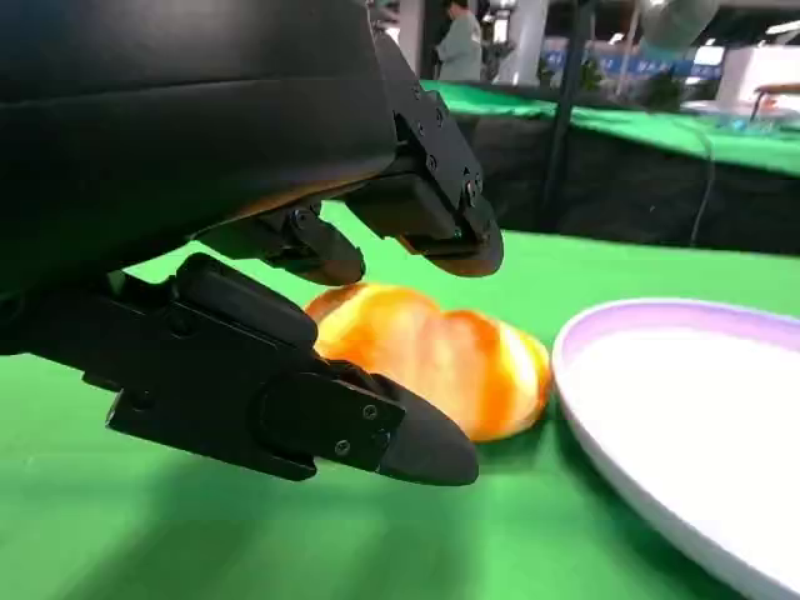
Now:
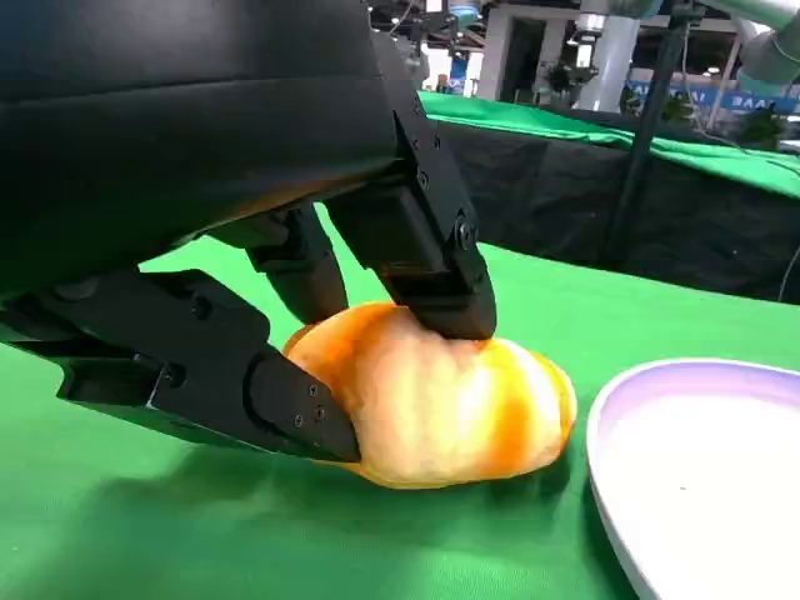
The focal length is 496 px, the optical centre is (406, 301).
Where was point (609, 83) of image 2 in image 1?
[525, 55]
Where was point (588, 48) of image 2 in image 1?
[503, 23]
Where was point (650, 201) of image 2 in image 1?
[575, 167]
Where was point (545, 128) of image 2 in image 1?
[473, 104]
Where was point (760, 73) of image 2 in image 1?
[660, 39]
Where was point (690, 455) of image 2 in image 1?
[634, 376]
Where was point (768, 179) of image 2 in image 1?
[674, 140]
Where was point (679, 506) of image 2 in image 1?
[630, 414]
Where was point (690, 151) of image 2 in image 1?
[605, 119]
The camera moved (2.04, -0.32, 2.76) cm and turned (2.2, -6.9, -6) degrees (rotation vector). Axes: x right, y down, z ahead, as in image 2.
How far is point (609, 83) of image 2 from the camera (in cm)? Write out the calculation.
In image 1: (525, 55)
Lens distortion: small
Without the rotation = (525, 55) rotated by (-2.2, 6.9, 6) degrees = (613, 86)
Disparity in x = 613 - 609 = 4 px, too small to triangulate
Estimated depth ≈ 139.8 cm
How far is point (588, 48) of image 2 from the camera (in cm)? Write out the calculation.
In image 1: (503, 23)
Lens distortion: small
Without the rotation = (503, 23) rotated by (-2.2, 6.9, 6) degrees = (592, 53)
Disparity in y = 53 - 48 = 5 px, too small to triangulate
Estimated depth ≈ 128.5 cm
